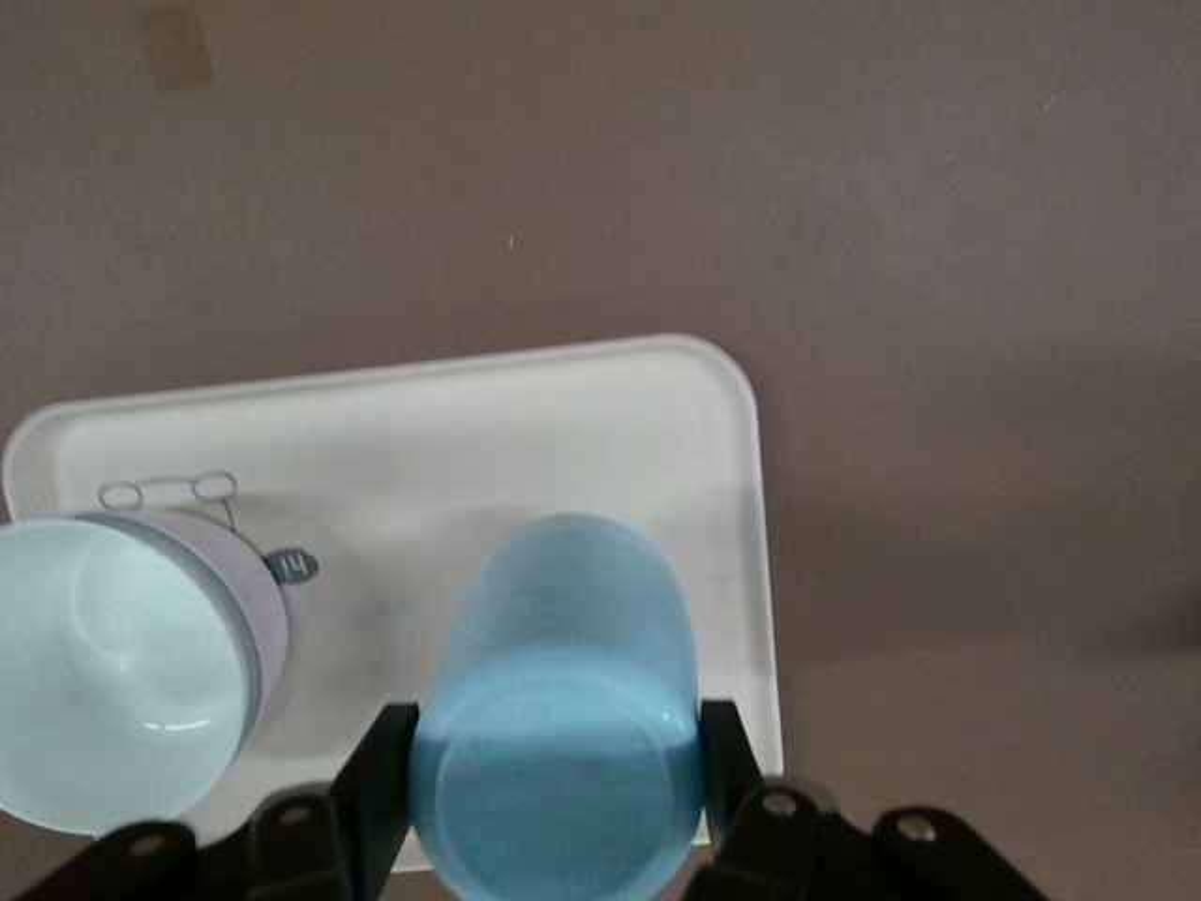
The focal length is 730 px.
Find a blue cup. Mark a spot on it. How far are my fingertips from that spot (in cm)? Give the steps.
Where the fingertips would meet: pixel (560, 733), depth ~ 16.4 cm
Blue cup: pixel (556, 725), depth ~ 13.3 cm
Forward = object depth - fingertip depth = 13.3 - 16.4 = -3.1 cm
Right of the fingertips ~ 0.1 cm
Down from the fingertips ~ -1.3 cm
Straight-line distance = sqrt(forward**2 + right**2 + down**2) = sqrt((-3.1)**2 + 0.1**2 + (-1.3)**2) = 3.4 cm
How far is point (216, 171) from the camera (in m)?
0.281
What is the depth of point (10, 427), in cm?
30.2
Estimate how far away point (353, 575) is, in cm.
30.9
